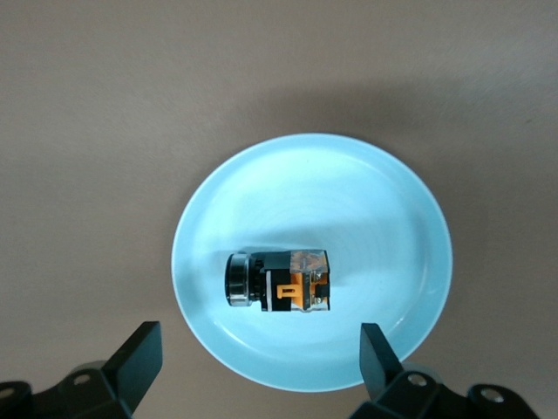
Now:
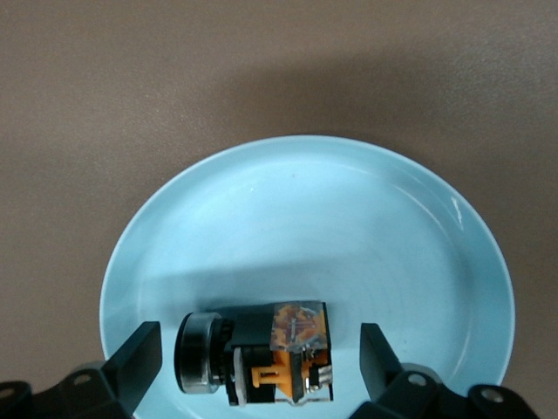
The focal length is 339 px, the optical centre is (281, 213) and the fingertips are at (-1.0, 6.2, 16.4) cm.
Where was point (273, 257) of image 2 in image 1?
[291, 216]
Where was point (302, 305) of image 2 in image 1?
[310, 251]
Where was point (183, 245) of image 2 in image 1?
[229, 207]
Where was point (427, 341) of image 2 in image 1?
[396, 281]
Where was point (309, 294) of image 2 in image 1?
[314, 244]
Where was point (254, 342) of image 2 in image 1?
[279, 268]
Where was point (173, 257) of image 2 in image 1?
[222, 215]
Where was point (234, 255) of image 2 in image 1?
[265, 214]
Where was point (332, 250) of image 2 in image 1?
[332, 213]
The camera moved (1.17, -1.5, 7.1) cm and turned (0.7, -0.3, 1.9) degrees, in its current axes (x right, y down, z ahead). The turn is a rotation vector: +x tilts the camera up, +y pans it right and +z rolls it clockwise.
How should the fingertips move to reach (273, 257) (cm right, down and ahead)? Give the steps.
Match in image 1: (291, 216)
Lens distortion: small
With the camera's turn undone = (291, 216) rotated by (-0.7, 0.3, -1.9) degrees = (293, 220)
Shift in y = 220 - 257 = -37 px
Pixels from centre = 220 - 213 = 7 px
Depth = (focal length × move down - pixels from centre × move ahead) / shift = (339 × (-1.5) - 7 × 7.1) / (-37) = (-508.5 - 49.7) / (-37) = -558.2 / (-37) = 15.1 cm
Right of the camera = (x - centre x) × depth / focal length = (273 - 281) × 15.1 / 339 = -0.4 cm
Down from the camera = (y - centre y) × depth / focal length = (257 - 213) × 15.1 / 339 = 2.0 cm
Offset = (right, down, depth) - fingertips = (-0.4, 2.0, 15.1) - (-1.0, 6.2, 16.4) = (0.6, -4.2, -1.3) cm
Would closing now pinch that exact spot? no
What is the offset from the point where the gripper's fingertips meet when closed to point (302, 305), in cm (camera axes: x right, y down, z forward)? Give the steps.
Match in image 1: (310, 251)
Lens distortion: small
With the camera's turn undone = (310, 251) rotated by (-0.7, 0.3, -1.9) degrees = (313, 254)
Shift in y = 254 - 305 = -51 px
Pixels from centre = 254 - 213 = 41 px
Depth = (focal length × move down - pixels from centre × move ahead) / shift = (339 × (-1.5) - 41 × 7.1) / (-51) = (-508.5 - 291.1) / (-51) = -799.6 / (-51) = 15.7 cm
Right of the camera = (x - centre x) × depth / focal length = (302 - 281) × 15.7 / 339 = 1.0 cm
Down from the camera = (y - centre y) × depth / focal length = (305 - 213) × 15.7 / 339 = 4.3 cm
Offset = (right, down, depth) - fingertips = (1.0, 4.3, 15.7) - (-1.0, 6.2, 16.4) = (2.0, -1.9, -0.7) cm
Would closing now pinch that exact spot? no
